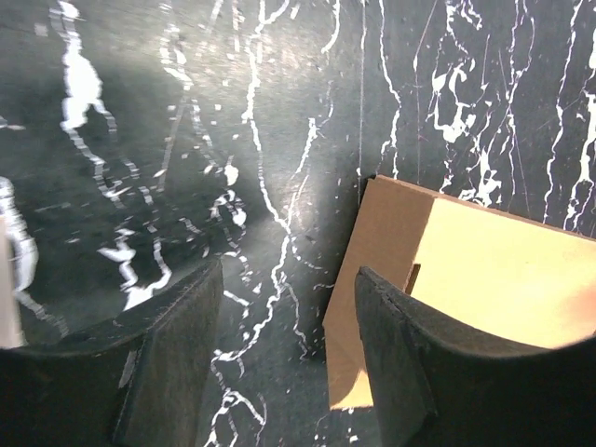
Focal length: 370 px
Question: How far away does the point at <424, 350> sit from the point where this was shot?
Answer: 7.0 centimeters.

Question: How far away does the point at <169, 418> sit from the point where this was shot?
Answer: 8.6 centimeters.

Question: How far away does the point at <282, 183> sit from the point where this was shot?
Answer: 18.3 centimeters.

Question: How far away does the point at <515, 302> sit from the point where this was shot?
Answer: 19.9 centimeters.

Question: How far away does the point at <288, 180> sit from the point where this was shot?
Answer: 18.4 centimeters.

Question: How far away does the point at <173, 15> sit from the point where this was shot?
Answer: 14.3 centimeters.

